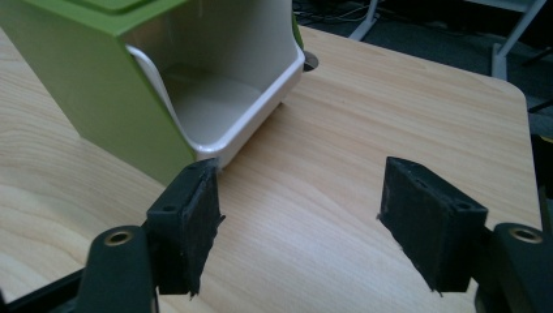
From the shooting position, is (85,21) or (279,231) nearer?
(85,21)

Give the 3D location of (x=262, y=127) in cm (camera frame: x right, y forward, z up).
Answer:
(-1.3, 27.0, 2.8)

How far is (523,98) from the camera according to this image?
0.320 metres

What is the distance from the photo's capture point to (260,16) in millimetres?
231

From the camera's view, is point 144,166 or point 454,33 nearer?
point 144,166

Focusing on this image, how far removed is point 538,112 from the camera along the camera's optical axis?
50.78 inches

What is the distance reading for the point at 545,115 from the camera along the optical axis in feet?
4.196

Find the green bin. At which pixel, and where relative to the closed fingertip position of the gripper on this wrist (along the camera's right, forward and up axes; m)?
(98, 78), offset (-0.107, 0.044, 0.049)

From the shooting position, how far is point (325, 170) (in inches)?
9.48

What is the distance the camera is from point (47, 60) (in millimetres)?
176

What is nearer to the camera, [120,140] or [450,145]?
[120,140]

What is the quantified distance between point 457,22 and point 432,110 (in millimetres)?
2180

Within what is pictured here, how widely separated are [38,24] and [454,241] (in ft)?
0.683

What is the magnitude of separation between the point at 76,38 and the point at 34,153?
15.5 cm

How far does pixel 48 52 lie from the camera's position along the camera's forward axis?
16.7 cm

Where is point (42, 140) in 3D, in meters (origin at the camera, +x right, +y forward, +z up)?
(-0.205, 0.247, 0.014)

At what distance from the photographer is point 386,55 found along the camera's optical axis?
14.39 inches

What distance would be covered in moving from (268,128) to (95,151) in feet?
0.496
